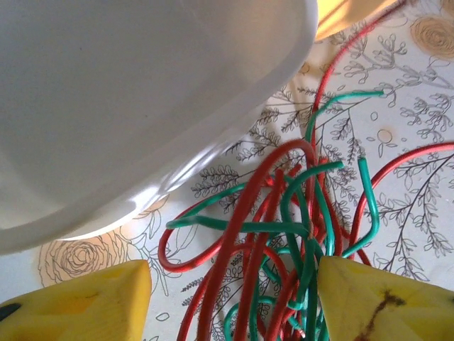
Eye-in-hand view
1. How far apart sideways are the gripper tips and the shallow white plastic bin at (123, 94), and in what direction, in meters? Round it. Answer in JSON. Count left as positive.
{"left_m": 0.06}
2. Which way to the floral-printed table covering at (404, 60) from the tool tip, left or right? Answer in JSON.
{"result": "right"}
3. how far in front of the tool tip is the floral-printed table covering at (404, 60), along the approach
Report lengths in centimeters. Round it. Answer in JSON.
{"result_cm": 13}
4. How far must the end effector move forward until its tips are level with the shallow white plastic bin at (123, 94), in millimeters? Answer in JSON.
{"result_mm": 88}
